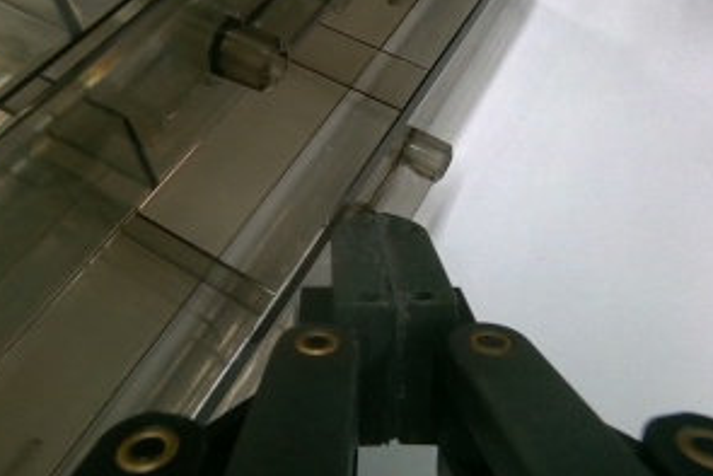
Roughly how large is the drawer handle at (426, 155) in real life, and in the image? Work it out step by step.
Physical size ≈ 1.1 cm
Edge pixels: (405, 145), (448, 166)
Size in pixels = √((448 - 405)² + (166 - 145)²) = 48 px
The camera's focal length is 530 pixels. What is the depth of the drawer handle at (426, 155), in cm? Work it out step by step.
Distance = focal length · physical size / size in pixels = 530 · 1.1 / 48 = 12.1 cm
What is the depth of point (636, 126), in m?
0.156
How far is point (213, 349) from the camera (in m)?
0.102
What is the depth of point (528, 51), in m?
0.169
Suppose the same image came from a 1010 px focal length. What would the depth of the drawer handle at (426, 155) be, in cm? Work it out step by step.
Distance = focal length · physical size / size in pixels = 1010 · 1.1 / 48 = 23.1 cm
